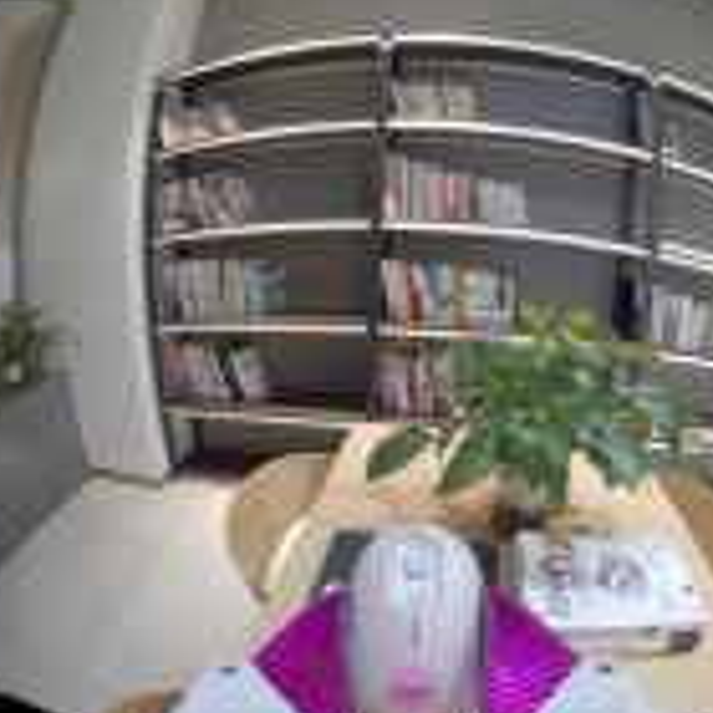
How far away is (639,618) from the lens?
392 mm

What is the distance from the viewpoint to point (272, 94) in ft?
6.447

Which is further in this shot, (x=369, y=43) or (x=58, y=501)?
(x=58, y=501)

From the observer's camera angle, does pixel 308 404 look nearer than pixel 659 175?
No

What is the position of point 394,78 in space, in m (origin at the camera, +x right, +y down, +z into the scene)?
(0.130, -1.289, 1.747)

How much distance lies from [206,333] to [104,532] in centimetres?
116.7

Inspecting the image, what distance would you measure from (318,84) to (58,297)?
5.686ft

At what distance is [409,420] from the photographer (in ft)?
6.232

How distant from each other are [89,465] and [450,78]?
2850 millimetres

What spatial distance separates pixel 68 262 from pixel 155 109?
2.911 ft

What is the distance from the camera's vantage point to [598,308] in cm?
185.1

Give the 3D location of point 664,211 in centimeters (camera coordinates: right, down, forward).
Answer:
(138.7, -74.4, 163.1)

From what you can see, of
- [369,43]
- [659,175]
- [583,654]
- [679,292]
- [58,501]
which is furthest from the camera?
[58,501]

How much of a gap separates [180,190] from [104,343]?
84.1 centimetres

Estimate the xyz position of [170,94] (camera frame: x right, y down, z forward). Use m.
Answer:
(-1.029, -1.441, 1.909)

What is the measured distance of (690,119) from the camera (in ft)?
4.844

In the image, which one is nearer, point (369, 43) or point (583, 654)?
point (583, 654)

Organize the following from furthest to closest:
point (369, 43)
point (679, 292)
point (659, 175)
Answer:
point (679, 292), point (369, 43), point (659, 175)

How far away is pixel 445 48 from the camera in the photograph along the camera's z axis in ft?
5.147

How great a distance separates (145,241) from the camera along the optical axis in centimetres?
194.0

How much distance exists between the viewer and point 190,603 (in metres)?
1.418

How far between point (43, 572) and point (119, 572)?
0.448 meters

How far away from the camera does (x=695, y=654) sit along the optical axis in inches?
13.81
